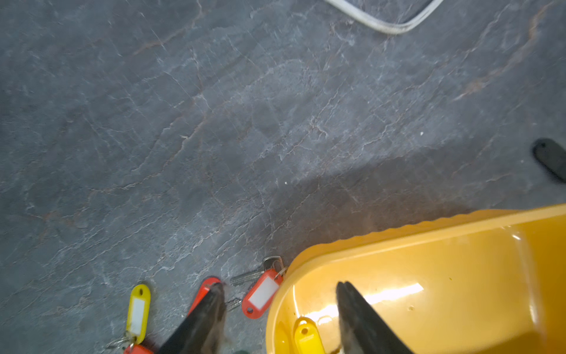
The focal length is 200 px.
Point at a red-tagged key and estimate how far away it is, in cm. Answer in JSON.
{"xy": [256, 303], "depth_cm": 18.6}
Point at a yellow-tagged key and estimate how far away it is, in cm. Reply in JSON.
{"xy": [136, 325], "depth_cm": 18.2}
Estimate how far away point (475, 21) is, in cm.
19.3
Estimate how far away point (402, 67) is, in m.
0.192
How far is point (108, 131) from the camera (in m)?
0.194
